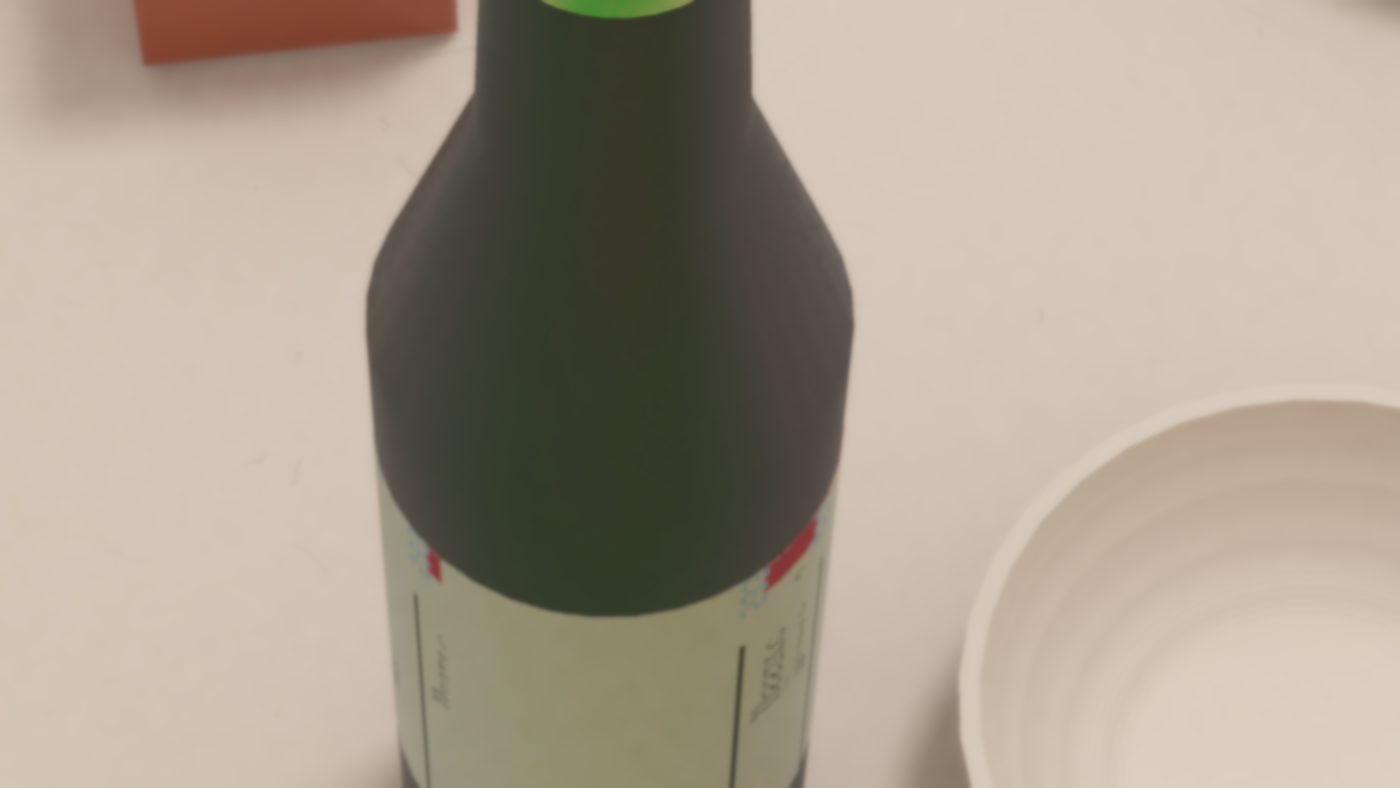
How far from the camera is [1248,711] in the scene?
0.591 m

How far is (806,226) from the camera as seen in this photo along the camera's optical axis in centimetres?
45.1

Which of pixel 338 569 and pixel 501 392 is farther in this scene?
pixel 338 569

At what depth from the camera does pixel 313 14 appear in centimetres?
65.2

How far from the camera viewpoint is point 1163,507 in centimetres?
59.6

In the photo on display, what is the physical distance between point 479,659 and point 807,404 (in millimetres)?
62

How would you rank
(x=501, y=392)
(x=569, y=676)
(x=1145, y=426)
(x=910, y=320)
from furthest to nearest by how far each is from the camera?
(x=910, y=320), (x=1145, y=426), (x=569, y=676), (x=501, y=392)

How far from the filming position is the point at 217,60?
660 millimetres

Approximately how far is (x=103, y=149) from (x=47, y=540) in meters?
0.077

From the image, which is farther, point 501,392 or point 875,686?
point 875,686

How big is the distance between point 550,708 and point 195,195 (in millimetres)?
182

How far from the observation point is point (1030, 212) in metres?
0.647

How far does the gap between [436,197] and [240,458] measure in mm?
182

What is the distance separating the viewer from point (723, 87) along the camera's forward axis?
414mm

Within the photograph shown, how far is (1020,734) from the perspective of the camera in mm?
574

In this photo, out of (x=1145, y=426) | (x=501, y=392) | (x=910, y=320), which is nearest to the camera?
(x=501, y=392)

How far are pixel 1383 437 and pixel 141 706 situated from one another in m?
0.198

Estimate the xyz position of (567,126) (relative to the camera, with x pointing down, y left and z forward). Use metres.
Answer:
(-0.029, 0.014, 0.412)

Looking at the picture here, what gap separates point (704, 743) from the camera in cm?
50.4

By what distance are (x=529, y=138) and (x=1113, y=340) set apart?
234 millimetres

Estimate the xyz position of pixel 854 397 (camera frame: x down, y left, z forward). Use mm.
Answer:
(1, -25, 626)

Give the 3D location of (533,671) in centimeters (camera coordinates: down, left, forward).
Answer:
(3.5, 2.1, 48.4)

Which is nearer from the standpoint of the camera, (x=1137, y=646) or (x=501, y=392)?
(x=501, y=392)
